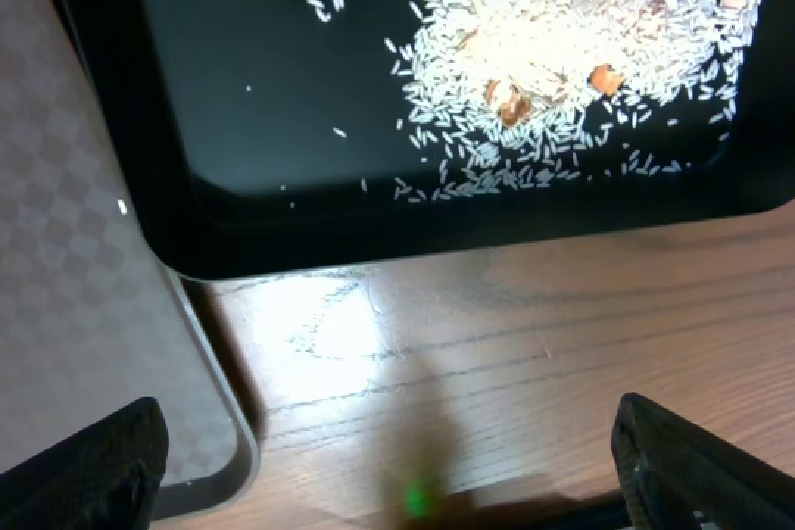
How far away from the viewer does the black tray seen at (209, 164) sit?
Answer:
8.4 inches
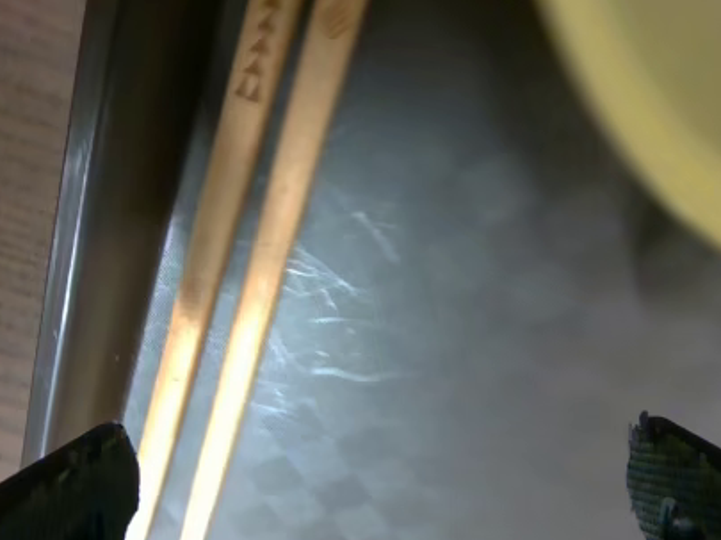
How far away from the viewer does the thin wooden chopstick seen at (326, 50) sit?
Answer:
3.7 inches
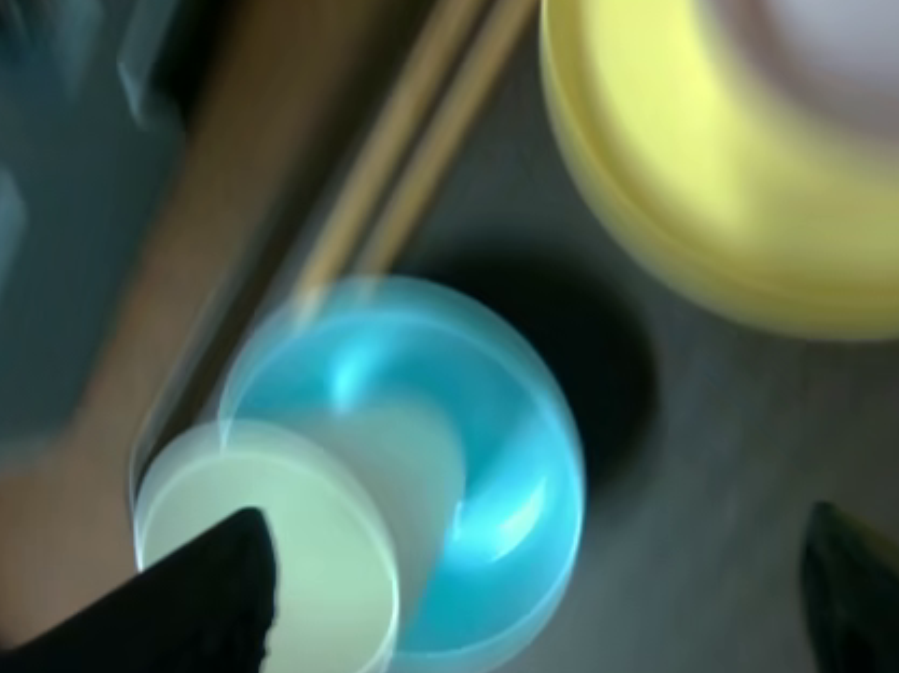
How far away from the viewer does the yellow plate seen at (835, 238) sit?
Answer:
8.6 inches
